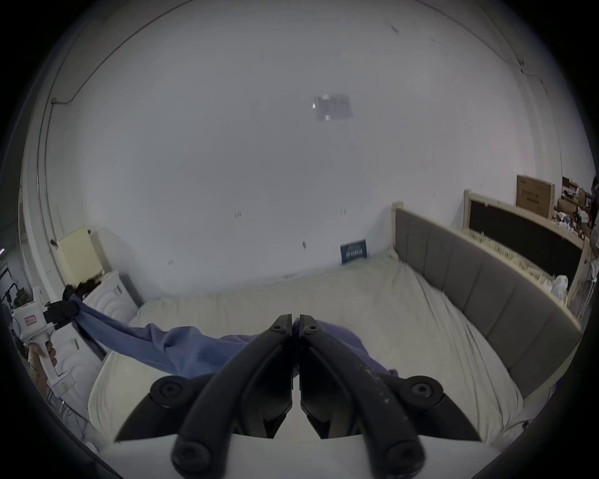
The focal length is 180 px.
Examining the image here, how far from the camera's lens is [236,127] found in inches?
31.93

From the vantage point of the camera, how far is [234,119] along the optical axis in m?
0.792

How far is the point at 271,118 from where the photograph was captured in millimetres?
811

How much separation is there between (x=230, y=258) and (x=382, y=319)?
0.929m

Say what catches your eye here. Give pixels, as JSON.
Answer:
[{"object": "grey padded headboard", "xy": [479, 291]}]

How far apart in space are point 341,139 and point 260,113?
0.478 meters

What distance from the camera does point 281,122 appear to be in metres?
0.825

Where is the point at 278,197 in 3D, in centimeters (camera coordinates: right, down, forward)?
(-11.9, -24.0, 97.4)

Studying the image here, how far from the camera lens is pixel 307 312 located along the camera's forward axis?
2.538 feet

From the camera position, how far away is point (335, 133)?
86.6cm

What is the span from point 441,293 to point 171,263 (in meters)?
1.616

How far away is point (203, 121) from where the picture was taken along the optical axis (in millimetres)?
769

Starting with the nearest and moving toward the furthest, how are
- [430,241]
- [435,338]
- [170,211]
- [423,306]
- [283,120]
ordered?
[435,338] < [423,306] < [430,241] < [283,120] < [170,211]

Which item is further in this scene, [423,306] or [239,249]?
[239,249]

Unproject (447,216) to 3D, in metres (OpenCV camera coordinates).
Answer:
(1.180, -0.186, 1.091)

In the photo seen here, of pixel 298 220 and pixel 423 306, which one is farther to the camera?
pixel 298 220

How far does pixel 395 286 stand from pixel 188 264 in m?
1.282

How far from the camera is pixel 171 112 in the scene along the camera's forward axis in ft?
2.319
